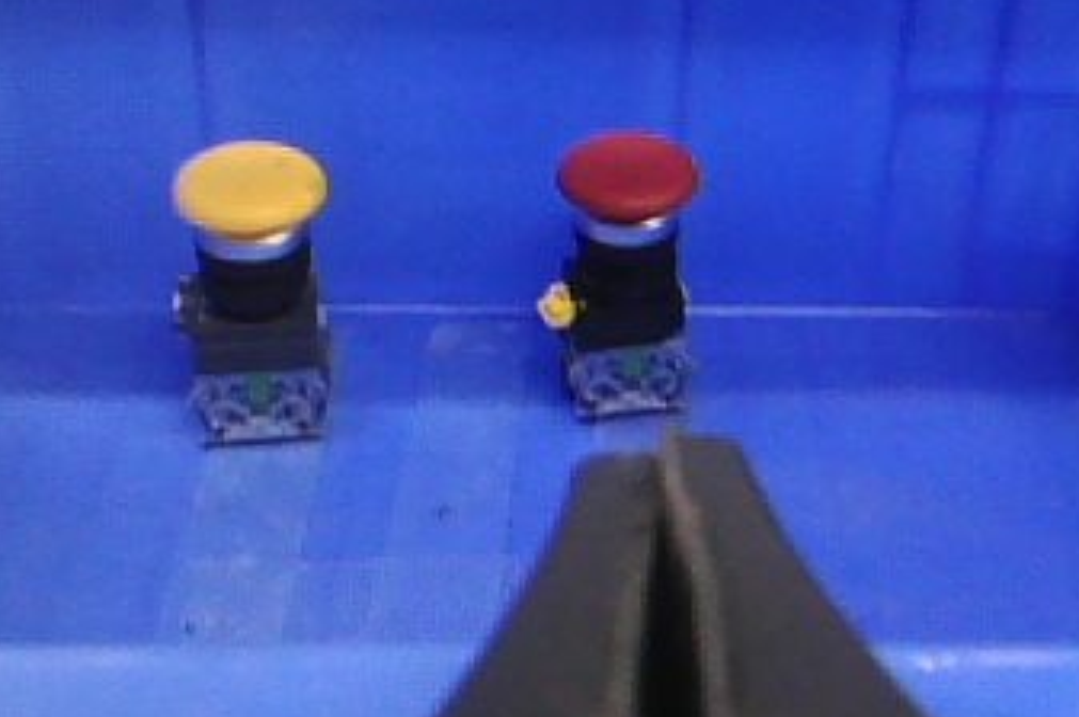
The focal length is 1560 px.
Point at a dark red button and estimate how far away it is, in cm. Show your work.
Location: (629, 177)
Edge pixels: (558, 177), (696, 177)
Size in the image = 696 - 558 = 138 px
True size: about 3.6 cm
Distance = focal length * true size / size in the image = 1560 * 3.6 / 138 = 40.7 cm
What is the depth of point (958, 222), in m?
0.464
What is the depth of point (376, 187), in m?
0.451
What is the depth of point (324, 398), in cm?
42.1
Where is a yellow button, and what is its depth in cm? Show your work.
Location: (244, 187)
Edge pixels: (174, 190), (324, 190)
Size in the image = 324 - 174 = 150 px
True size: about 3.6 cm
Distance = focal length * true size / size in the image = 1560 * 3.6 / 150 = 37.4 cm
